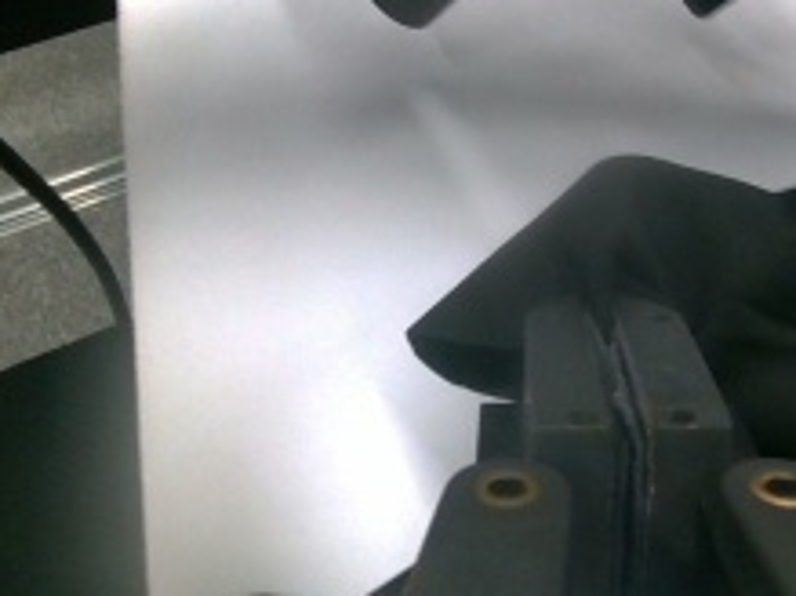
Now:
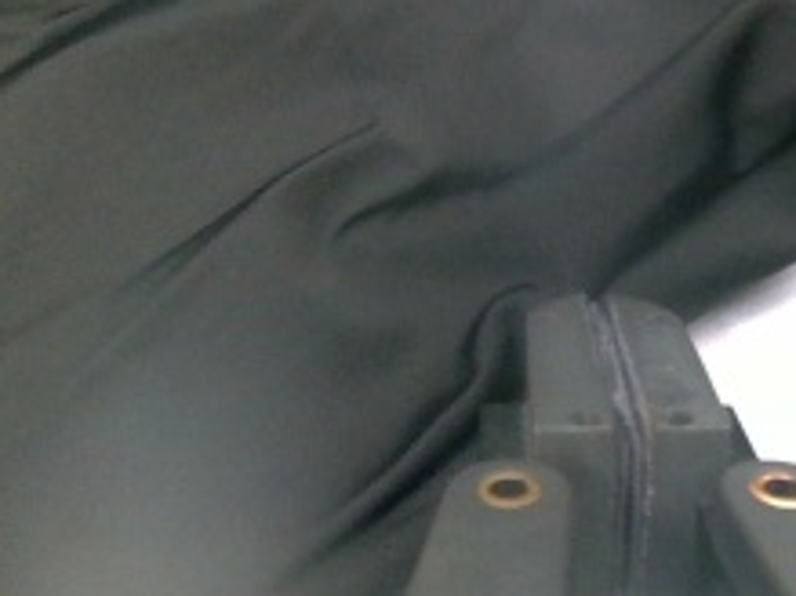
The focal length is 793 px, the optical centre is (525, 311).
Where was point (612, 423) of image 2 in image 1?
moved
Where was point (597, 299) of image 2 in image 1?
moved
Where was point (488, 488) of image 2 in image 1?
moved
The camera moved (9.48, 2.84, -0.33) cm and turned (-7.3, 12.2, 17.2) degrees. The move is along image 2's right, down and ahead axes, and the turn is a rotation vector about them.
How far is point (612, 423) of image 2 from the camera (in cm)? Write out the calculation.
Match in image 1: it moved, so can't triangulate
Estimated depth ≈ 7.5 cm
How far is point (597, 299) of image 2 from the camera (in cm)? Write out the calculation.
Match in image 1: it moved, so can't triangulate
Estimated depth ≈ 10.4 cm
